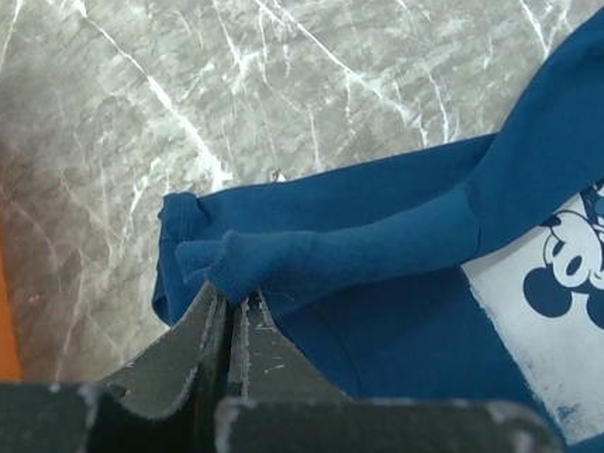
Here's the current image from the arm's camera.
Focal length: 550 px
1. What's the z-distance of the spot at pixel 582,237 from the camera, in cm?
Around 33.2cm
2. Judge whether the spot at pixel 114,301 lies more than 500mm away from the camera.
No
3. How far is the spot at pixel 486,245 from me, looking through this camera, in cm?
Around 31.4cm
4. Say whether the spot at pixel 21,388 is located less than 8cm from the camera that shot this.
Yes
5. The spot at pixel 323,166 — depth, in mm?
Around 360mm
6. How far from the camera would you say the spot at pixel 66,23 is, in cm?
Around 40.9cm
